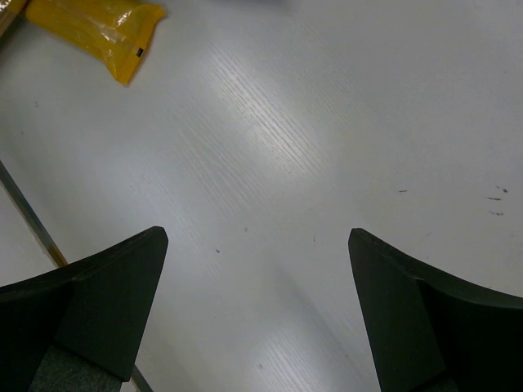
The axial distance from the jaws to the yellow spaghetti pack @ column 113, row 28 is 11 in.
The horizontal offset in the image from the tool tip to the yellow spaghetti pack @ column 113, row 28 is 6 in to the left.
